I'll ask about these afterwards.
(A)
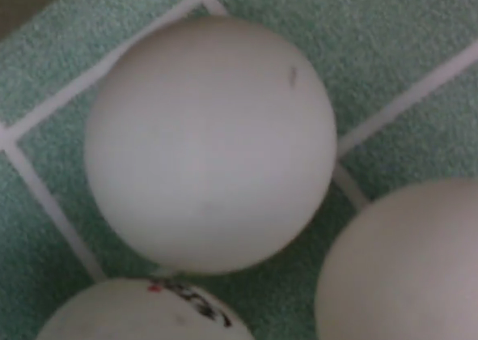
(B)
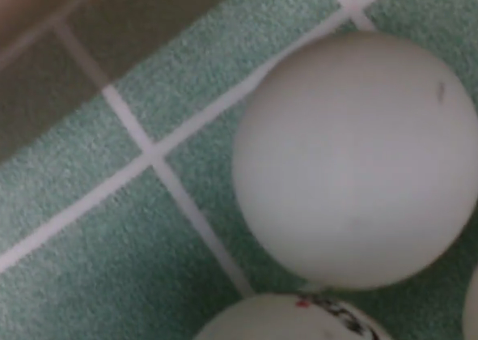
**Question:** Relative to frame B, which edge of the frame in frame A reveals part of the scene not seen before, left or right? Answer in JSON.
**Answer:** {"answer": "right"}

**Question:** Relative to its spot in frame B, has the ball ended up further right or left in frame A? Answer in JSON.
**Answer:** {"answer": "left"}

